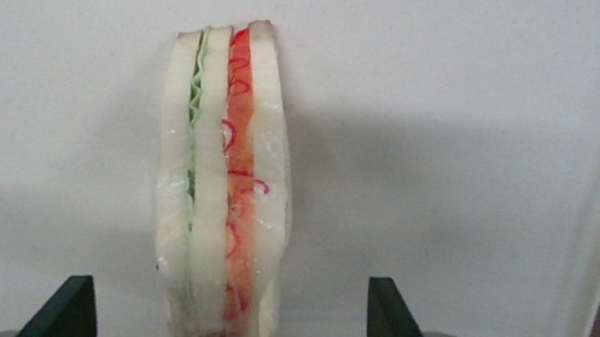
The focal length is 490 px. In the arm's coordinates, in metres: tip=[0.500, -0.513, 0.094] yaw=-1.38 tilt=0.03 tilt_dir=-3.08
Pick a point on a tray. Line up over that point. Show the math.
Tray: at (475, 85)
Where the gripper would land: (235, 283)
Offset right in the image ~ 0.114 m
Offset up in the image ~ 0.057 m
Image right, in the arm's axes = (cos(yaw), sin(yaw)) = (cos(-1.38), sin(-1.38)) = (0.190, -0.982)
Image up, in the arm's axes = (-sin(yaw), cos(yaw)) = (0.982, 0.190)
Move = offset right * image right + offset up * image up = 0.114 * (0.190, -0.982) + 0.057 * (0.982, 0.190) = (0.078, -0.101) m
Goal = tip + move = (0.500, -0.513) + (0.078, -0.101) = (0.578, -0.614) m
Length of the move = sqrt(0.078**2 + (-0.101)**2) = 0.128 m
Already lined up (within 0.02 m)? 0.128 >= 0.02, so no
